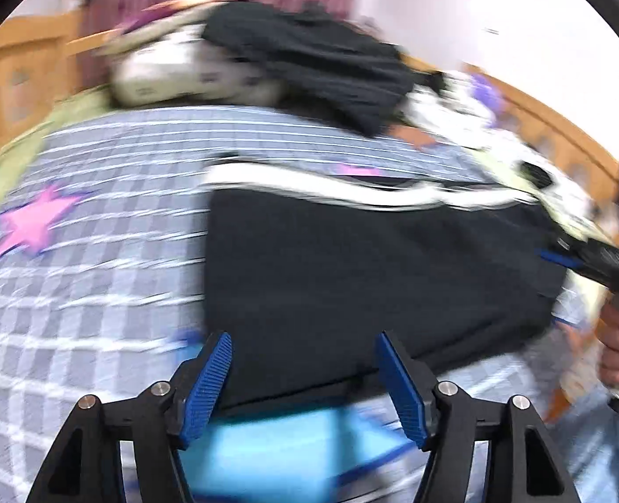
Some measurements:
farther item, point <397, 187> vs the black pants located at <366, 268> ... point <397, 187>
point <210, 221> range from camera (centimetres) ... 22.5
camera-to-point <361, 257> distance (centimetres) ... 22.6
